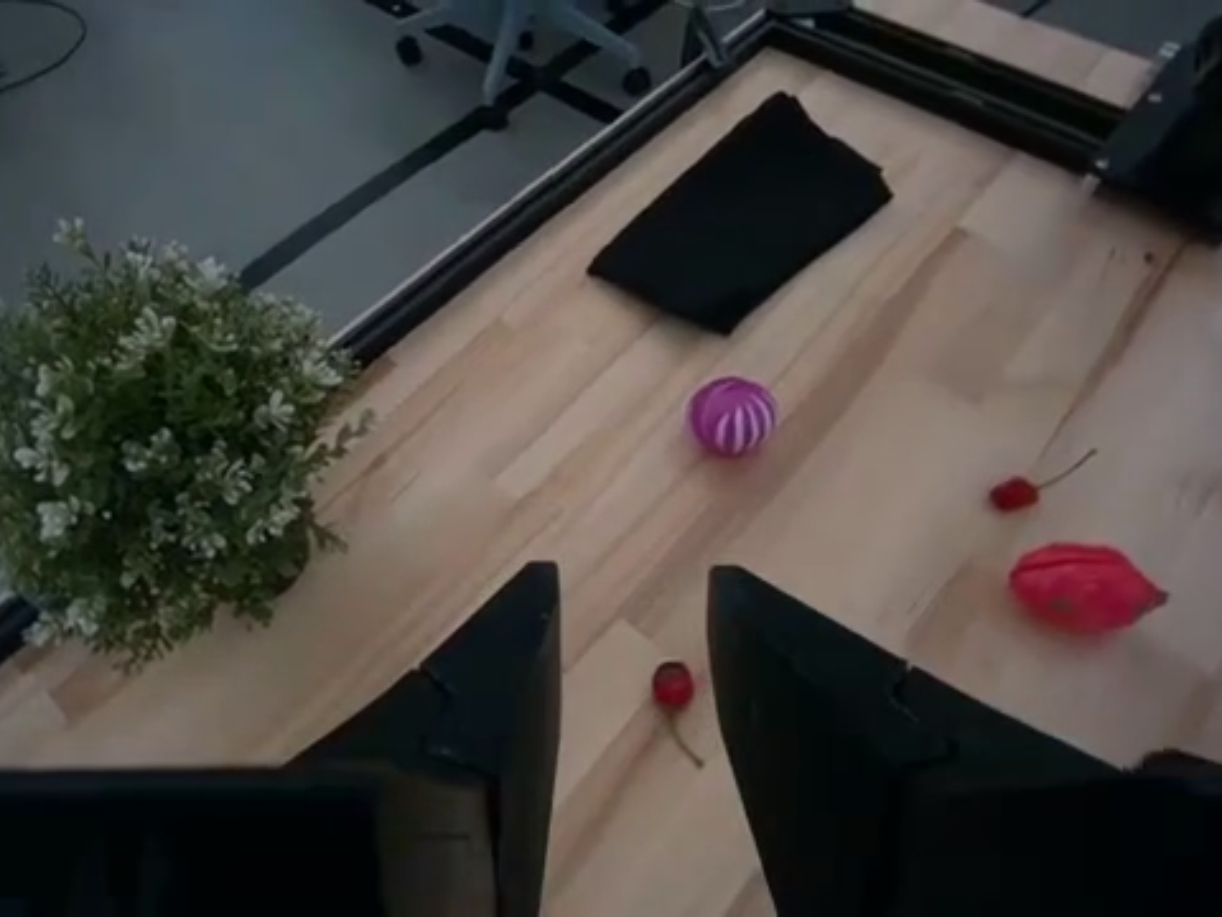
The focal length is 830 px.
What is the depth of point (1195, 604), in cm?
46.7
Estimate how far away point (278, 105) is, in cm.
216.7
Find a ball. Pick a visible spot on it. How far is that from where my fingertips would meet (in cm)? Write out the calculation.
Where the fingertips would meet: at (634, 611), depth ≈ 11.0 cm
Ball: at (731, 408), depth ≈ 49.8 cm
Forward = object depth - fingertip depth = 49.8 - 11.0 = 38.8 cm
Right of the fingertips ≈ 9.5 cm
Down from the fingertips ≈ -5.4 cm
Total distance = sqrt(forward^2 + right^2 + down^2) = sqrt(38.8^2 + 9.5^2 + (-5.4)^2) = 40.3 cm
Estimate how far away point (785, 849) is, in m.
0.080
